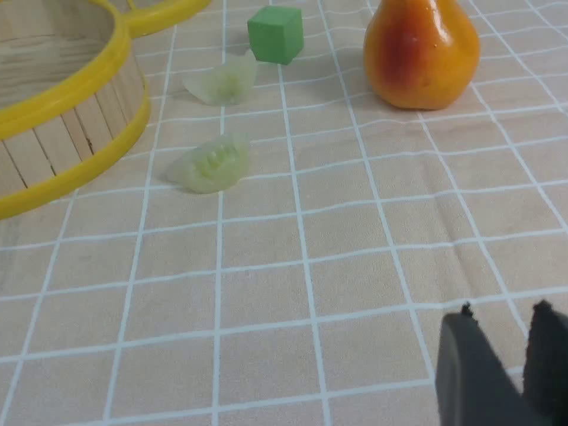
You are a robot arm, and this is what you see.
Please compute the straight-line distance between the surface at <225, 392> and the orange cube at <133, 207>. There isn't an orange cube in this view.
Find any green dumplings. Give the pixel, then the depth in cm. <210, 165>, 34.6 centimetres
Work out how far the surface at <449, 49> is from the camera's viewpoint. It's roughly 35.9 centimetres from the lens.
camera to the surface at <507, 361> distance pls Approximately 24.2 centimetres.
Depth reading at the pear at <420, 53>? The depth is 35.9 centimetres.
Is there a green cube in this image? yes
